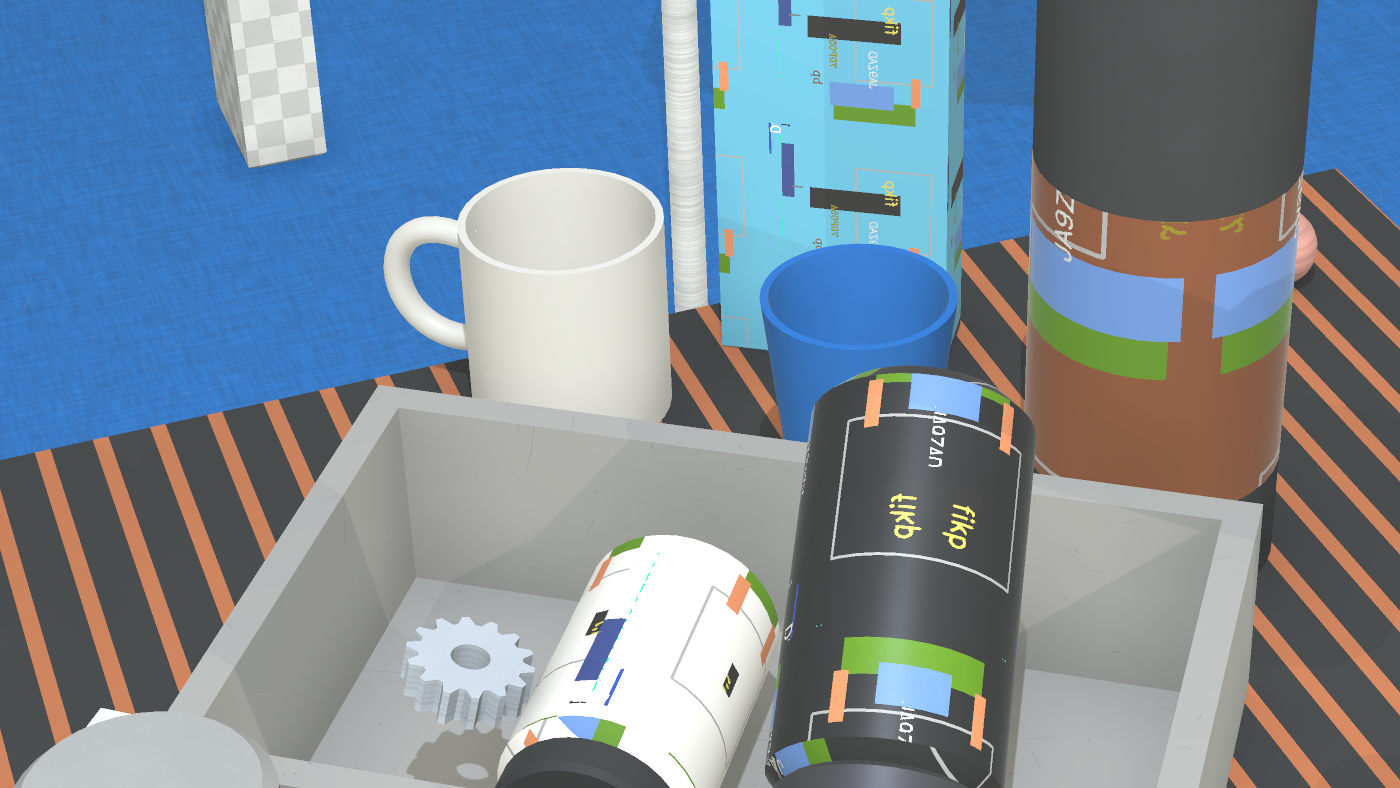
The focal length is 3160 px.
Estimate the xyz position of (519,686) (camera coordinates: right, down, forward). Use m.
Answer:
(-0.055, 0.089, 0.959)

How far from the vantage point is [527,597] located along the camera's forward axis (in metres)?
1.094

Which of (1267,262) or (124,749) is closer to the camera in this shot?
(124,749)

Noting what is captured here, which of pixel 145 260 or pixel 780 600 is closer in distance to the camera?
pixel 780 600

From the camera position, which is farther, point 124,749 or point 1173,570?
point 1173,570

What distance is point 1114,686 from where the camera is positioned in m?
1.043

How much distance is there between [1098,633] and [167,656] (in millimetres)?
316

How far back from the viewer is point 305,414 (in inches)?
47.19

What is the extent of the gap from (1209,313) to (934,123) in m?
0.170

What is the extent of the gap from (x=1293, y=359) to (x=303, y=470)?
0.378 metres

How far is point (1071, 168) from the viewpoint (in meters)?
1.005

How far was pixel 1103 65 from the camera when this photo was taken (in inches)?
38.38

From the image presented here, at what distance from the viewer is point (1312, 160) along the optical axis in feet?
9.423

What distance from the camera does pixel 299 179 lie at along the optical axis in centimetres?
290.4

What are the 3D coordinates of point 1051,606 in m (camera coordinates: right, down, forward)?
(0.115, 0.070, 1.035)

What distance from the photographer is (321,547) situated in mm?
1011

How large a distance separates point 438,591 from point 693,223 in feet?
5.023

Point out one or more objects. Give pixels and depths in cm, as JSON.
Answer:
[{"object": "gear", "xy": [467, 673], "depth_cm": 95.9}]
